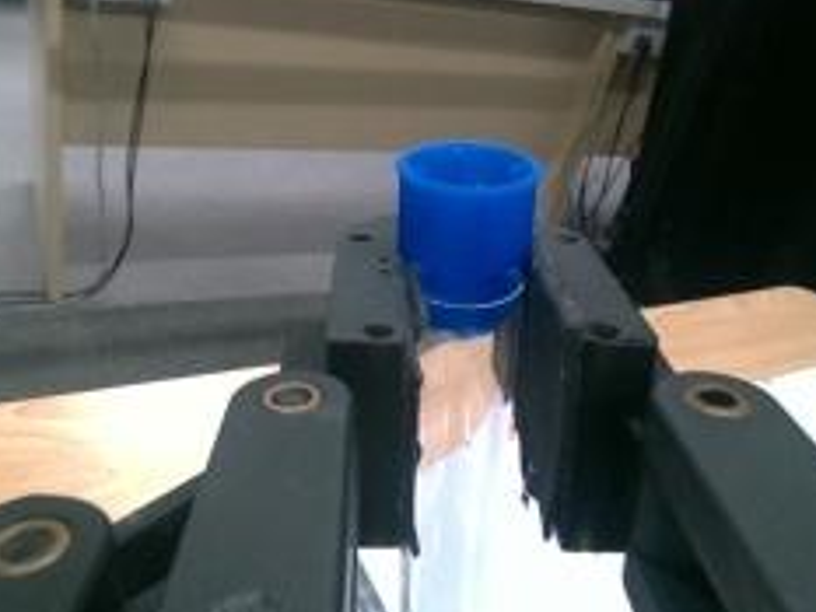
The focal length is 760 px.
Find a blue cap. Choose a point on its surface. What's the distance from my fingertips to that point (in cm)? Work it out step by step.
Where the fingertips would meet: at (444, 286), depth ≈ 11.2 cm
Blue cap: at (464, 271), depth ≈ 9.9 cm
Ahead = object depth - fingertip depth = 9.9 - 11.2 = -1.3 cm
Right of the fingertips ≈ 0.1 cm
Down from the fingertips ≈ -0.2 cm
Straight-line distance = √(ahead² + right² + down²) = √((-1.3)² + 0.1² + (-0.2)²) = 1.3 cm
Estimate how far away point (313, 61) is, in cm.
148.3
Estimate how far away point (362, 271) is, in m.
0.10
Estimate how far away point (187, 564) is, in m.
0.05
